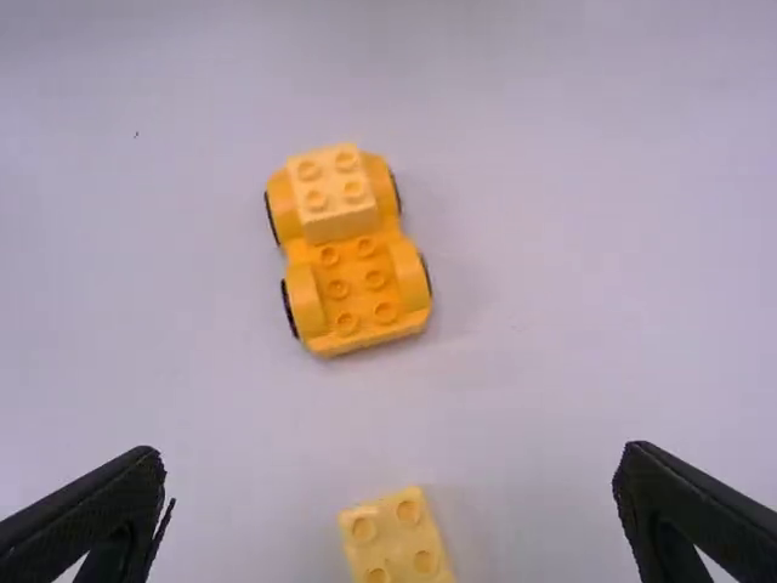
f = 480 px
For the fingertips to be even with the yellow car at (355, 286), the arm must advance 4 inches.
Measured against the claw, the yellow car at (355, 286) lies left.
